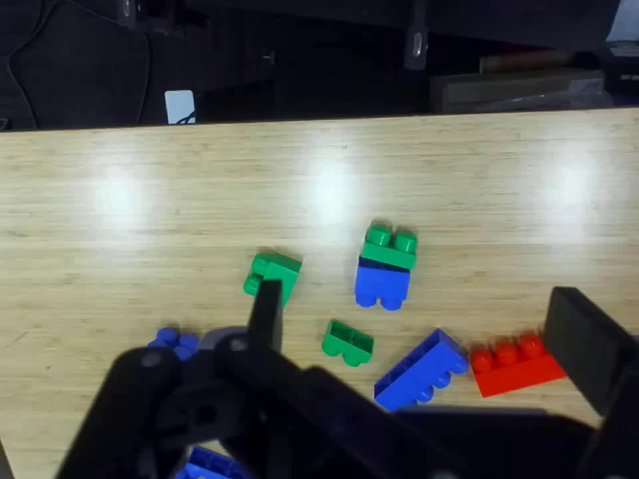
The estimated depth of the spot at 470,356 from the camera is 25.0 in.
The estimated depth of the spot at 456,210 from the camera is 22.7 in.
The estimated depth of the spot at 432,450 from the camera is 2.9 in.
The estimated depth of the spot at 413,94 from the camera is 56.2 in.
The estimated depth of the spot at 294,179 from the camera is 23.1 in.
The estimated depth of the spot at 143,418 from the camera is 3.5 in.
